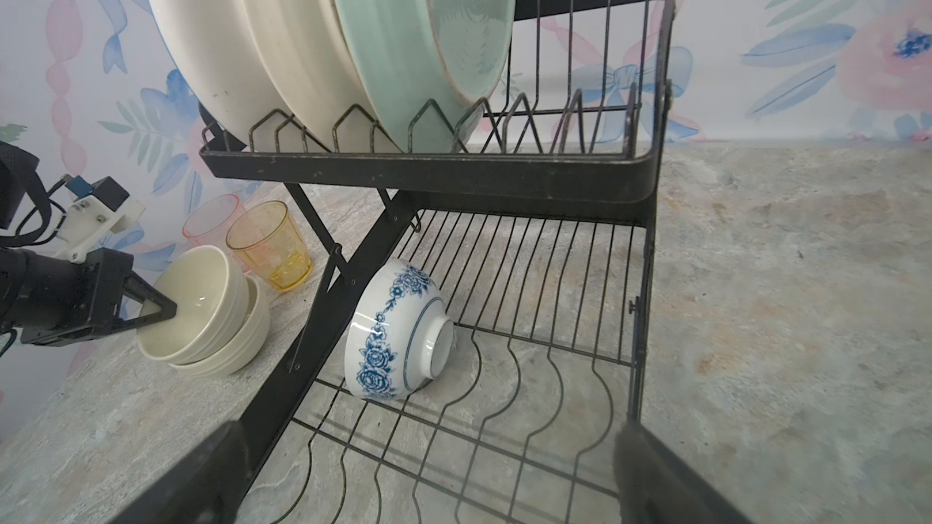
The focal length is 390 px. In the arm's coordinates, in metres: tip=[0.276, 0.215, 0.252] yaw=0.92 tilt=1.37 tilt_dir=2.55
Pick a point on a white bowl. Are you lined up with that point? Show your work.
White bowl: at (239, 350)
Going straight down, the gripper lands: below the image
Gap right in the image: about -0.264 m
Gap up in the image: about 0.201 m
Image right, in the arm's axes = (cos(yaw), sin(yaw)) = (cos(0.92), sin(0.92)) = (0.606, 0.796)
Image up, in the arm's axes = (-sin(yaw), cos(yaw)) = (-0.796, 0.606)
Move = gap right * image right + gap up * image up = -0.264 * (0.606, 0.796) + 0.201 * (-0.796, 0.606) = (-0.320, -0.088) m
New position = tip + move = (0.276, 0.215) + (-0.320, -0.088) = (-0.044, 0.127) m
Length of the move = sqrt((-0.320)^2 + (-0.088)^2) = 0.332 m
Lined up (within 0.02 m)? 0.332 >= 0.02, so no
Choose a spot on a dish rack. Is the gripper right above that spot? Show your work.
Dish rack: at (573, 197)
Going straight down, the gripper lands: below the image
Gap right in the image: about 0.058 m
Gap up in the image: about 0.078 m
Image right, in the arm's axes = (cos(yaw), sin(yaw)) = (cos(0.92), sin(0.92)) = (0.606, 0.796)
Image up, in the arm's axes = (-sin(yaw), cos(yaw)) = (-0.796, 0.606)
Move = gap right * image right + gap up * image up = 0.058 * (0.606, 0.796) + 0.078 * (-0.796, 0.606) = (-0.027, 0.093) m
New position = tip + move = (0.276, 0.215) + (-0.027, 0.093) = (0.249, 0.308) m
Length of the move = sqrt((-0.027)^2 + 0.093^2) = 0.097 m
Lined up (within 0.02 m)? 0.097 >= 0.02, so no
